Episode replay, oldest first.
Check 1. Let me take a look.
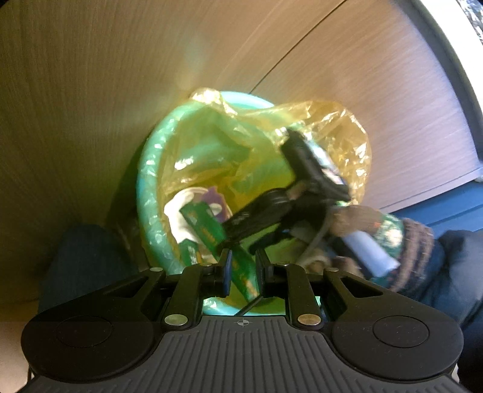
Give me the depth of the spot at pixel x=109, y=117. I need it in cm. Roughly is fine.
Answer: 13
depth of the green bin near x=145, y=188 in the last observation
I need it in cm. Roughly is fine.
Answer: 19
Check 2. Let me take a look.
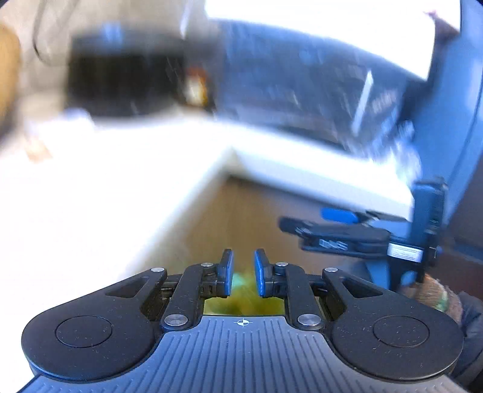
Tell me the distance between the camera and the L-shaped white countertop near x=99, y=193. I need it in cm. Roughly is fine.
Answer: 22
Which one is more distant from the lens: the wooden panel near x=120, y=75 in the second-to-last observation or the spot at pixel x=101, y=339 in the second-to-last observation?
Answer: wooden panel near x=120, y=75 in the second-to-last observation
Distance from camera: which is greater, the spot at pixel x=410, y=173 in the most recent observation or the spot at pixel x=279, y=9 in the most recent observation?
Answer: spot at pixel x=410, y=173 in the most recent observation
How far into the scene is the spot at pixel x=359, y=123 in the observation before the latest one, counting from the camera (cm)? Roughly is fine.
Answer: 32
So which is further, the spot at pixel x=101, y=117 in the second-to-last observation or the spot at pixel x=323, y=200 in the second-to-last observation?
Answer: spot at pixel x=323, y=200 in the second-to-last observation
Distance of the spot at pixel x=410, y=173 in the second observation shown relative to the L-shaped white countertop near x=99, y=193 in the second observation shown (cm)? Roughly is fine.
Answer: 61
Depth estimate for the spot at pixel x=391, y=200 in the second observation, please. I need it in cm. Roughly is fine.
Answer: 38
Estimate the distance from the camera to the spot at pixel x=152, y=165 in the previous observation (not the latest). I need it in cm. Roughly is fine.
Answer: 21
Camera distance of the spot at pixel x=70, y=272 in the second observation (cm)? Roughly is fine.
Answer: 13
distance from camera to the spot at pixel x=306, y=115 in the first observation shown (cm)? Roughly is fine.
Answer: 32
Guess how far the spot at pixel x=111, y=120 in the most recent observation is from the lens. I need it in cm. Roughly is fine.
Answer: 43
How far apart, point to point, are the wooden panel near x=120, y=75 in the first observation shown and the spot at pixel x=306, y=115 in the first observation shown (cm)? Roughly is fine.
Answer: 28
